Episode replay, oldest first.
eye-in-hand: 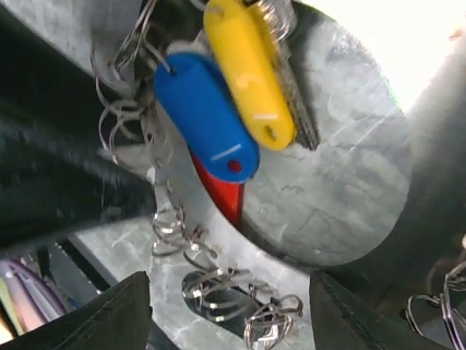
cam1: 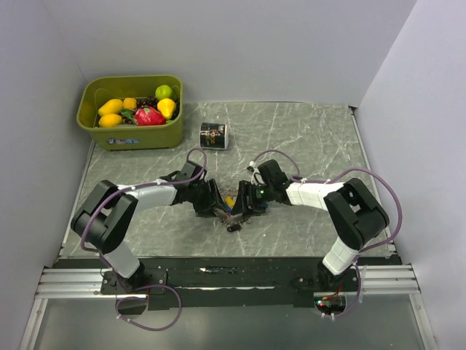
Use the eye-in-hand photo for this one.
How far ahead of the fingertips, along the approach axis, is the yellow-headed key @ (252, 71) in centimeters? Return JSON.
{"estimate_cm": 3}
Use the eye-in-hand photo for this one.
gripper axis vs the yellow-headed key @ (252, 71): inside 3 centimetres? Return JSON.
{"estimate": false}
